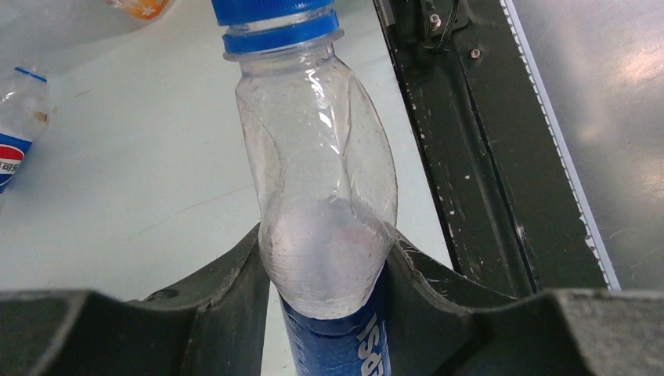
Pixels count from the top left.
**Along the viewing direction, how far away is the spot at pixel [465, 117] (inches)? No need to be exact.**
13 inches

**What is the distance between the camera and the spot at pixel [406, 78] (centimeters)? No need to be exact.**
36 centimeters

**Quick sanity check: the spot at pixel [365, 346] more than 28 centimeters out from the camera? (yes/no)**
no

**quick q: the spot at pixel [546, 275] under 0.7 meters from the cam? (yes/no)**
yes

